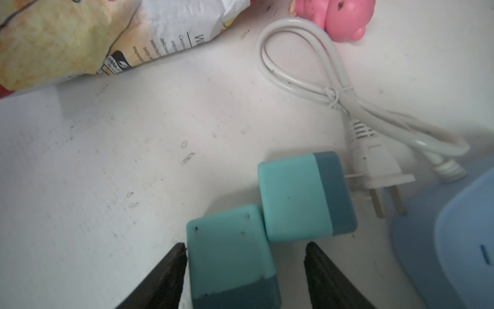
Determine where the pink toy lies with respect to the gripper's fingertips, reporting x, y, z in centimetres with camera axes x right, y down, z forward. [7.3, -14.5, 3.5]
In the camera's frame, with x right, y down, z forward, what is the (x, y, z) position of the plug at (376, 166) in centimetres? [8.1, 0.9, 10.8]
